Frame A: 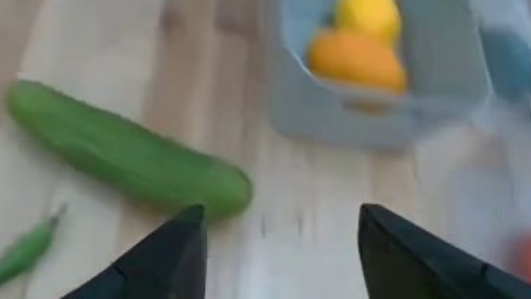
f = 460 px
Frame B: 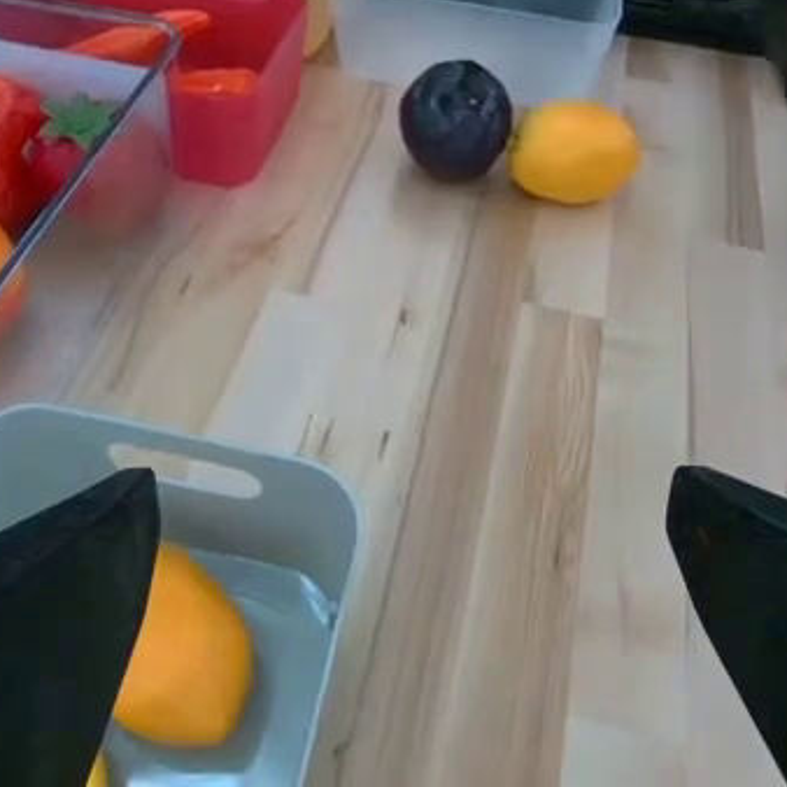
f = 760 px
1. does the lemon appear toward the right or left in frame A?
Right.
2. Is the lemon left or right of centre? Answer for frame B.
Right.
